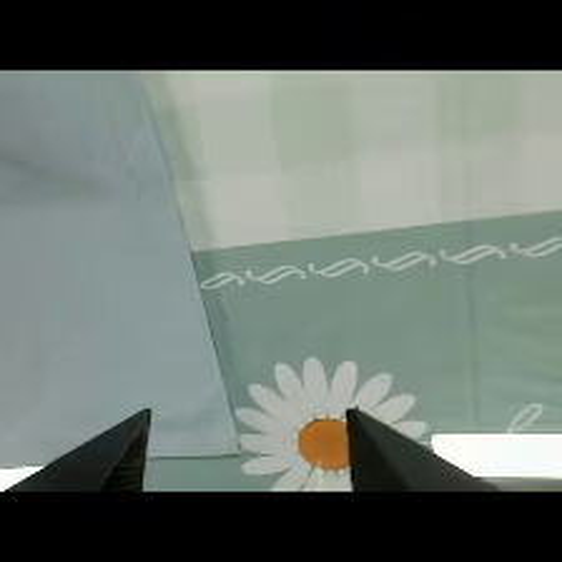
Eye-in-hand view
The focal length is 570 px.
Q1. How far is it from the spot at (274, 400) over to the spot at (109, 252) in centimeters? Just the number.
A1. 13.8

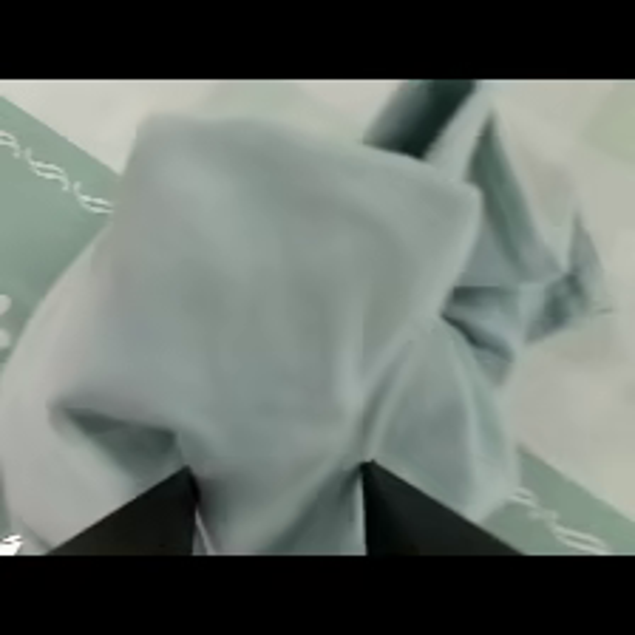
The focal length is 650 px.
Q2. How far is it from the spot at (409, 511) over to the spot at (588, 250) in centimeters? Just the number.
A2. 17.0

